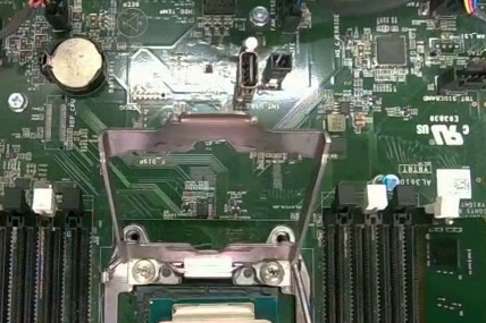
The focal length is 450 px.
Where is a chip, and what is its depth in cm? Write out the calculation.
Pixel: (391, 52)
Edge pixels: (391, 35), (391, 65)
Apparent span = 65 - 35 = 30 px
True span ≈ 1.2 cm
Distance from the camera = focal length × true span / apparent span = 450 × 1.2 / 30 = 18.0 cm
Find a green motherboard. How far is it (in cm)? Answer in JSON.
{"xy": [429, 101], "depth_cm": 17.6}
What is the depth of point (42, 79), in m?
0.178
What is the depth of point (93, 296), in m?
0.168
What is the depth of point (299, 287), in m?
0.167
